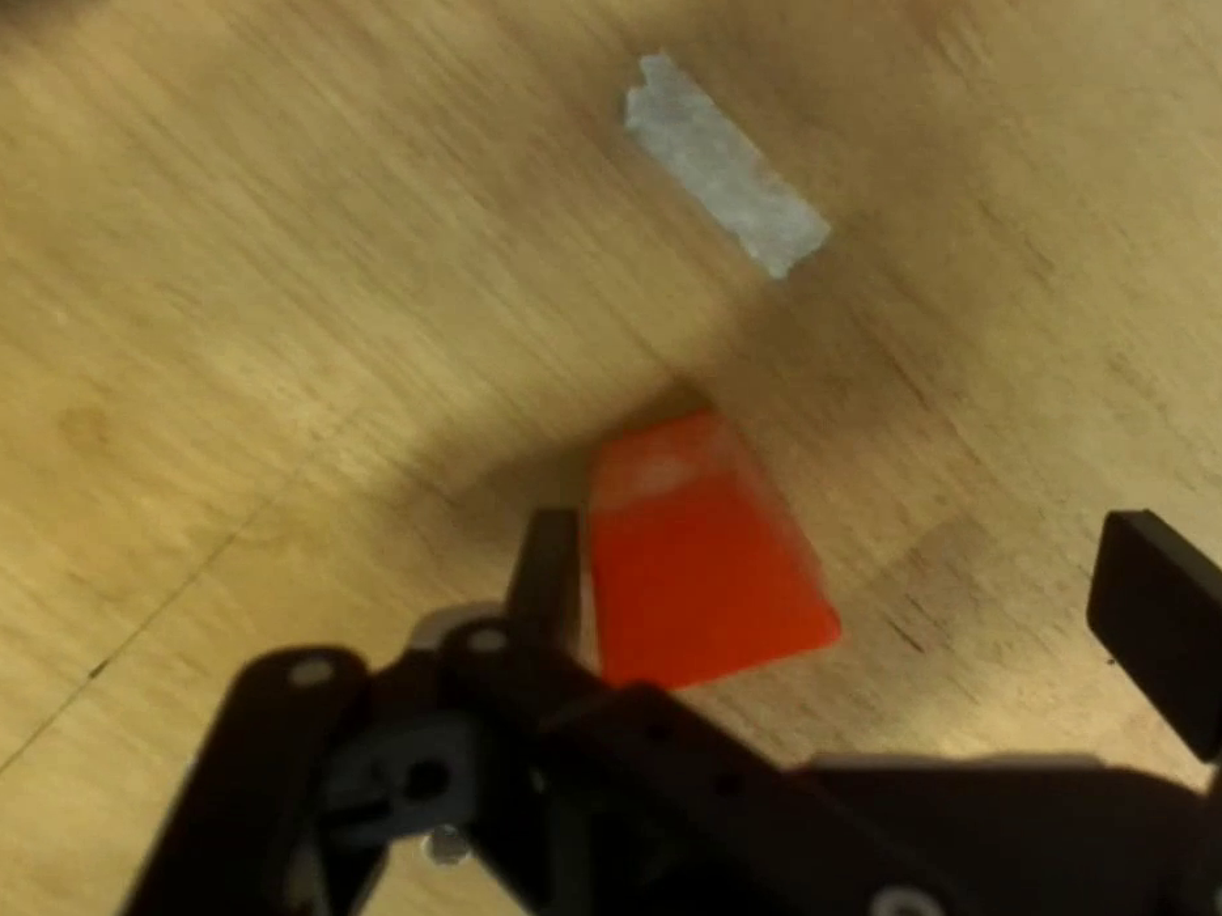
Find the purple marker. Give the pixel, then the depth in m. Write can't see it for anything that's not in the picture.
can't see it
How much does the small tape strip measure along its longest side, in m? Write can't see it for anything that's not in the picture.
Around 0.041 meters.
